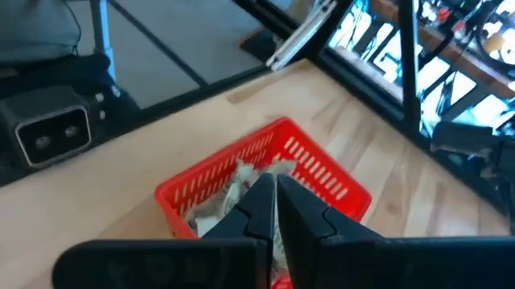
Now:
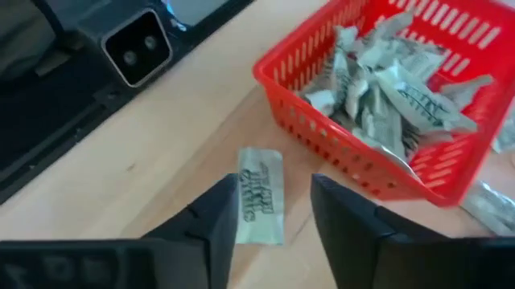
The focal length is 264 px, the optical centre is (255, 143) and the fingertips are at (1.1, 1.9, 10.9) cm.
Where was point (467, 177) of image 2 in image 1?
out of view
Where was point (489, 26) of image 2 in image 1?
[342, 186]
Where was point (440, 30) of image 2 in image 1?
[314, 178]
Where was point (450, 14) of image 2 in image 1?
[320, 170]
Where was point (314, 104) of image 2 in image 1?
[199, 229]
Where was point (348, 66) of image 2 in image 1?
[239, 194]
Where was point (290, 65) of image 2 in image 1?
[192, 185]
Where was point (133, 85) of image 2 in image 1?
[34, 164]
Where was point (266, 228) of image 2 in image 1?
out of view
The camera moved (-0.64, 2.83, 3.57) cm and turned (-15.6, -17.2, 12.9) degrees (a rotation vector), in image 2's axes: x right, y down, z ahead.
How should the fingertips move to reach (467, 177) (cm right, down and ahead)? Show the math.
In image 1: out of view, so can't triangulate
Depth by eye ~ 11.3 cm
Right of the camera = (x - centre x) * depth / focal length = (467 - 255) * 11.3 / 264 = 9.1 cm
Down from the camera = (y - centre y) * depth / focal length = (177 - 143) * 11.3 / 264 = 1.5 cm
Offset = (right, down, depth) - fingertips = (9.1, 1.5, 11.3) - (1.1, 1.9, 10.9) = (8.0, -0.4, 0.4) cm
Would the fingertips close on that exact spot? no
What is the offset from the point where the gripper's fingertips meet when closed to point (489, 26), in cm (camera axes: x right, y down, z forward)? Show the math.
In image 1: (342, 186)
Lens distortion: small
With the camera's turn undone = (342, 186) rotated by (15.6, 17.2, -12.9) degrees = (444, 81)
Parallax in y = 81 - 26 = 55 px
Pixels from centre = 81 - 143 = -62 px
Depth = (focal length * move down - pixels from centre * move ahead) / parallax = (264 * 2.83 - (-62) * 3.57) / 55 = (747.12 - (-221.34)) / 55 = 968.46 / 55 = 17.6 cm
Right of the camera ~ 15.8 cm
Down from the camera ~ -7.9 cm
Offset = (right, down, depth) - fingertips = (15.8, -7.9, 17.6) - (1.1, 1.9, 10.9) = (14.7, -9.8, 6.7) cm
Would the fingertips close on that exact spot? no
